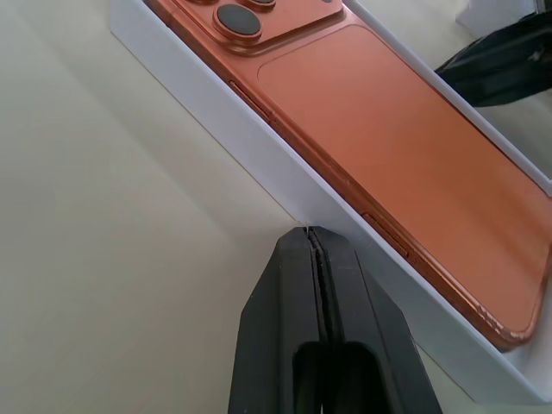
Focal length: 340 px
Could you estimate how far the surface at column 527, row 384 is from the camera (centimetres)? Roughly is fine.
Roughly 8 cm

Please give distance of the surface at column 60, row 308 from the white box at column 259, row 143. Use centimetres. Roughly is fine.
Roughly 6 cm

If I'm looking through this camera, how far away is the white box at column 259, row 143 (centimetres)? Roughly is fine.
Roughly 10 cm

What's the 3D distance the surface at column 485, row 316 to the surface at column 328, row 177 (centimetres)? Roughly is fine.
Roughly 5 cm

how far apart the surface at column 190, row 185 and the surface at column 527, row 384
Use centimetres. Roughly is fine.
Roughly 10 cm

